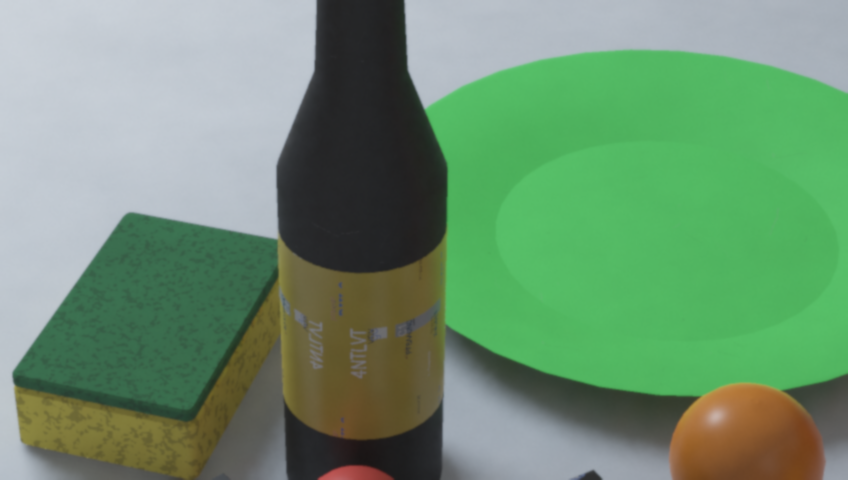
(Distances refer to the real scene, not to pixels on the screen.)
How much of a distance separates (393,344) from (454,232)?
18.6 centimetres

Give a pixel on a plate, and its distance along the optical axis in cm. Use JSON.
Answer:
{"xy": [650, 220], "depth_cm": 98.2}

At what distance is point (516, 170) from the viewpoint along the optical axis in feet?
3.314

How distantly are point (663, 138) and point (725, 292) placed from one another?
0.389 ft

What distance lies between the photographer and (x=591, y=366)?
2.883ft

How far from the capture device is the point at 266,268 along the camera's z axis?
897 millimetres

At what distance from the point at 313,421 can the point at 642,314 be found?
0.180 m

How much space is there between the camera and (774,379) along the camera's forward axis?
870 mm

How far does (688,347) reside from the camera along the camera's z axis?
0.906m

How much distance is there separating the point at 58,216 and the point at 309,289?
0.247 meters

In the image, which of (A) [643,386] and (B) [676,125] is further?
(B) [676,125]

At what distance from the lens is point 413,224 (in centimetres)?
75.8

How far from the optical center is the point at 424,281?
77.6 centimetres

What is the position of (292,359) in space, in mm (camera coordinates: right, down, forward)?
(-47, 43, 802)

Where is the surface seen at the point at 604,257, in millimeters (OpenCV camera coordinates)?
(78, 8, 959)

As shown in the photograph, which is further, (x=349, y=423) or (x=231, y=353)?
(x=231, y=353)

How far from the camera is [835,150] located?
1.015 meters

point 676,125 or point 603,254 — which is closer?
point 603,254
